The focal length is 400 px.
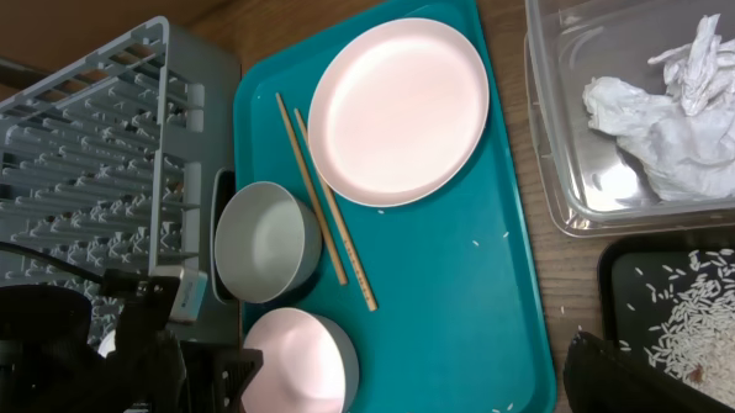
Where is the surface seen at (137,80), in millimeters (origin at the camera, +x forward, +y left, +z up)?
(466, 269, 147)

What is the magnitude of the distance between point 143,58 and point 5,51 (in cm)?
44.2

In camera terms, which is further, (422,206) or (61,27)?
(61,27)

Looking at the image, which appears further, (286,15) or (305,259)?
(286,15)

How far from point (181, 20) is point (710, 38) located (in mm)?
637

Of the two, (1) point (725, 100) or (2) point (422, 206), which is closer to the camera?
(1) point (725, 100)

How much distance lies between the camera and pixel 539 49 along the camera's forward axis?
245 mm

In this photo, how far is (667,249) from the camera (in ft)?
0.91

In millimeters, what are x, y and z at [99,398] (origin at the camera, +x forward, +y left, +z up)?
(68, 46, -33)

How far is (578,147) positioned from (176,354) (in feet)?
1.03

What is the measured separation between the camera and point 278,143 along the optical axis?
0.47m

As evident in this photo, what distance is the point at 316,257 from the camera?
0.39 meters

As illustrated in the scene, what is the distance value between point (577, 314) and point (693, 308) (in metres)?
0.07

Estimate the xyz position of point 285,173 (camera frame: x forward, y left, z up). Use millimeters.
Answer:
(455, 93, 38)

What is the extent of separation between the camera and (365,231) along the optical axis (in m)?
0.39

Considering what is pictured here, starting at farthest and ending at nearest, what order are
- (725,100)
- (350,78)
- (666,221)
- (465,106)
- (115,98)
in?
(115,98) > (350,78) > (465,106) > (666,221) > (725,100)

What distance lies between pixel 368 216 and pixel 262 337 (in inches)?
6.13

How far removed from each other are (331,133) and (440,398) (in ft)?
0.90

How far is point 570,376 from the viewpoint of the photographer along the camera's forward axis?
0.304ft

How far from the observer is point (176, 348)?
0.311 ft

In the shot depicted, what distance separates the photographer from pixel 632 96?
0.961 feet

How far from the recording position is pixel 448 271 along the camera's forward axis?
0.35 metres

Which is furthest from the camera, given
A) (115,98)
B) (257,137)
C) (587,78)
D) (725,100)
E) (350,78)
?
(115,98)
